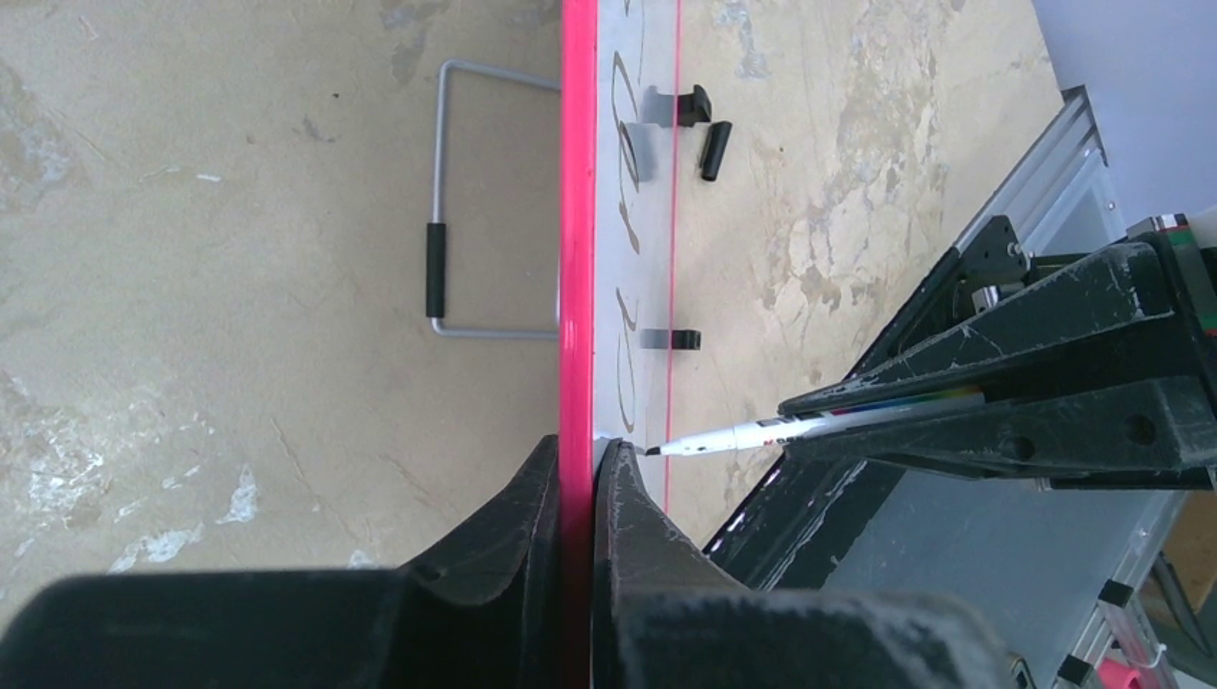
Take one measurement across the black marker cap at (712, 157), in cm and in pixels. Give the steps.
Actual size ≈ 4.0 cm
Edges: (707, 179), (721, 122)
Apparent size = √((721 - 707)² + (179 - 122)²) = 59 px
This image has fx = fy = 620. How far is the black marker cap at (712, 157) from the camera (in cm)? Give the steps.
Depth = focal length × actual size / apparent size = 620 × 4.0 / 59 = 42.0 cm
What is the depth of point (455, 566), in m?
0.074
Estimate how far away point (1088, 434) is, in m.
0.165
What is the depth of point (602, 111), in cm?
11.5
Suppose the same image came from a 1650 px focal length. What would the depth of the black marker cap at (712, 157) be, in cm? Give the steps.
Depth = focal length × actual size / apparent size = 1650 × 4.0 / 59 = 111.9 cm
